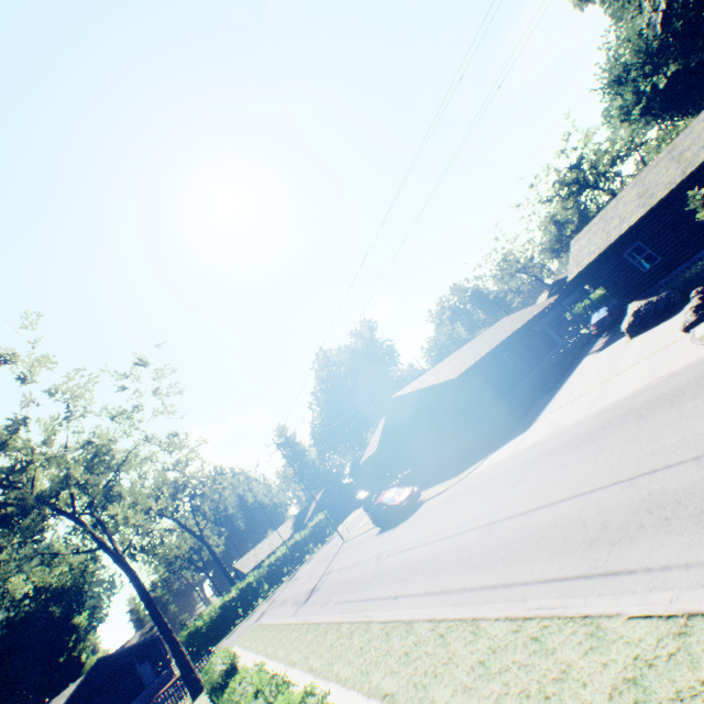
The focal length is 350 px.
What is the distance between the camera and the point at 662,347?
13.6 m

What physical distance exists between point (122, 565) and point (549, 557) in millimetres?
26399

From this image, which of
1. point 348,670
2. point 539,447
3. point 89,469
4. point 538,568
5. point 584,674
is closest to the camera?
point 584,674

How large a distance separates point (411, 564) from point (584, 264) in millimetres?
20061

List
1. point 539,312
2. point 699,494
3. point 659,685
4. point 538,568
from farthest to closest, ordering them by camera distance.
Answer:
point 539,312 > point 538,568 > point 699,494 > point 659,685

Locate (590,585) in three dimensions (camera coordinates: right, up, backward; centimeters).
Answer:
(389, -382, -575)

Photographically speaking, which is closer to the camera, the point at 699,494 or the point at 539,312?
the point at 699,494

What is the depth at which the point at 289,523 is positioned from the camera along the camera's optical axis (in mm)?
62812

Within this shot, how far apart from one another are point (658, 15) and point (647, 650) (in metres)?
41.3

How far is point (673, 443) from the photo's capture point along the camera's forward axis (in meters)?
7.44

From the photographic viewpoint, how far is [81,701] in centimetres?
3584

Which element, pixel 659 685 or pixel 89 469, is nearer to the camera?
pixel 659 685

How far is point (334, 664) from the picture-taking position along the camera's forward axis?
1009 centimetres

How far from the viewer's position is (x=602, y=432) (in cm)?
1067

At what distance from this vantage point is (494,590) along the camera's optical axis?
25.2 feet

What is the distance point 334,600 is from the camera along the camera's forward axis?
55.5 ft

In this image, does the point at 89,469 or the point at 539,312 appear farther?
the point at 539,312

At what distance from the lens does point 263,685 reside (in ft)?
23.1

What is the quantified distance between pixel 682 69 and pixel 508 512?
43675mm

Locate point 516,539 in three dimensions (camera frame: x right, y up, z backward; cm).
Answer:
(415, -474, -889)

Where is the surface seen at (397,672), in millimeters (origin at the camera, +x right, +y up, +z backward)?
(963, -6761, -7422)

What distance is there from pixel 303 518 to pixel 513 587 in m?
60.2

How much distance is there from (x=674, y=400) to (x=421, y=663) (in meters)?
8.75
